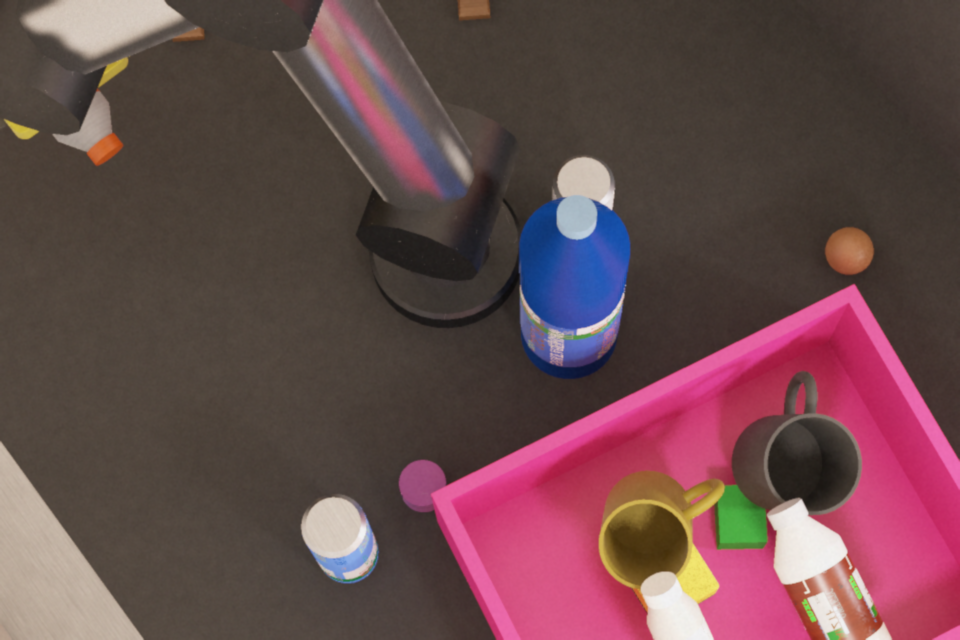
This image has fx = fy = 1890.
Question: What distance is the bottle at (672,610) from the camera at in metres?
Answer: 1.50 m

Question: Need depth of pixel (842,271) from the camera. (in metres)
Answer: 1.71 m

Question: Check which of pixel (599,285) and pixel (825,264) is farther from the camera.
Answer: pixel (825,264)

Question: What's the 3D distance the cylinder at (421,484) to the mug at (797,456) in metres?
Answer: 0.33 m

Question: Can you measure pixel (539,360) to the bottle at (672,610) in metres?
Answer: 0.29 m

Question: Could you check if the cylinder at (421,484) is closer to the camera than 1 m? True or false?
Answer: false

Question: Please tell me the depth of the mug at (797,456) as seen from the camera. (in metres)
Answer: 1.64 m

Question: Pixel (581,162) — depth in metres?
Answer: 1.62 m

